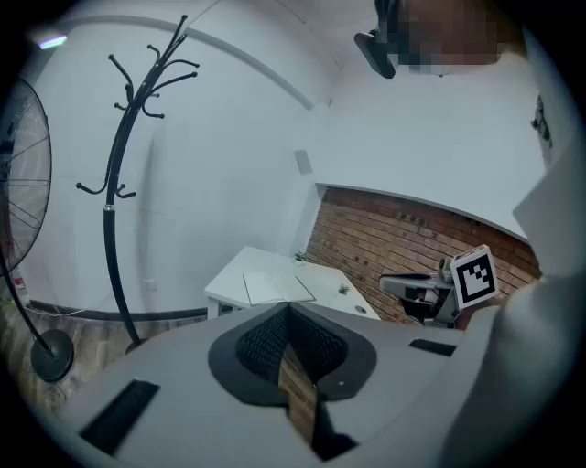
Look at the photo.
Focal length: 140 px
Question: Give me the range from the camera to pixel x=314, y=237. Measure in centimeters. Leave out the unit.
Answer: 135.5

Question: Of the two, pixel x=298, y=132 and pixel x=376, y=133, which is closest to the camera?
Answer: pixel x=376, y=133

Question: How far off is pixel x=191, y=239 from whoever took this picture? Measure in centimeters. Leave out the unit.
Answer: 83.9

Question: Depth reading at pixel x=321, y=277? Measure in centimeters. Leave out the unit.
Answer: 86.7

